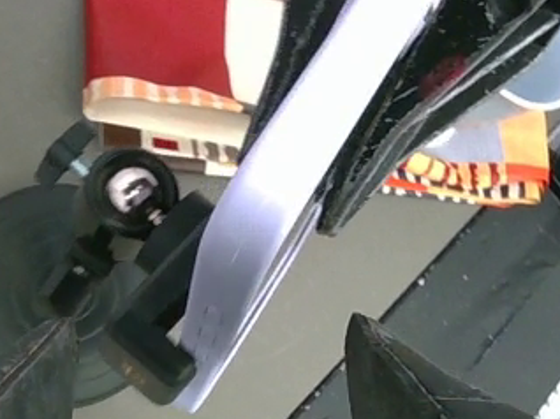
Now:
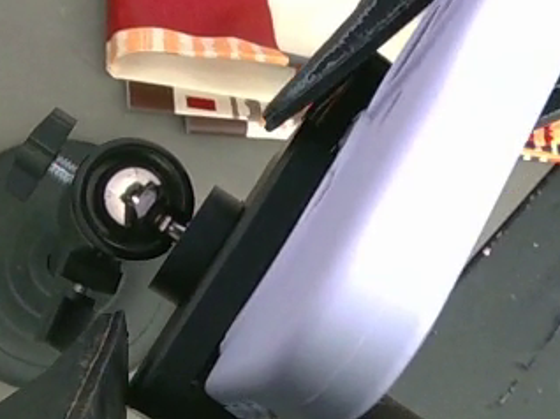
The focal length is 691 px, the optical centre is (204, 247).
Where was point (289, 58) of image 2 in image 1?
[243, 106]
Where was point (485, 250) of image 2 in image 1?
[419, 281]
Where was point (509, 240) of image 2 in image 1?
[441, 272]
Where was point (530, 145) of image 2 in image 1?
[458, 187]
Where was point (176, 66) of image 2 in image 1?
[144, 110]
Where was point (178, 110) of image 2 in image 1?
[145, 149]
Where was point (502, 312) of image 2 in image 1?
[435, 336]
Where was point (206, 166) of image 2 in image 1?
hidden
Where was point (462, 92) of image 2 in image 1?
[306, 97]
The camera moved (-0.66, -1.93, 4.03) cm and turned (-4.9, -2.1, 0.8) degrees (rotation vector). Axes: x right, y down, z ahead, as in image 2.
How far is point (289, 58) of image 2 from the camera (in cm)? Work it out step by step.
Same point in image 1: (243, 106)
Lens distortion: small
Corrected for the turn = (243, 106) rotated by (4.9, 2.1, -0.8) degrees = (267, 42)
Disparity in x = 267 - 289 = -22 px
Pixels from centre = 267 - 204 = 63 px
Depth = (focal length * move right - pixels from centre * move ahead) / disparity = (691 * (-0.66) - 63 * 4.03) / (-22) = (-456.06 - 253.89) / (-22) = -709.95 / (-22) = 32.3 cm
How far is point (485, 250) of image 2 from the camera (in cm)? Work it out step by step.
Same point in image 1: (419, 281)
Lens distortion: small
Corrected for the turn = (419, 281) rotated by (4.9, 2.1, -0.8) degrees = (447, 219)
Disparity in x = 447 - 485 = -38 px
Pixels from centre = 447 - 204 = 243 px
Depth = (focal length * move right - pixels from centre * move ahead) / disparity = (691 * (-0.66) - 243 * 4.03) / (-38) = (-456.06 - 979.29) / (-38) = -1435.35 / (-38) = 37.8 cm
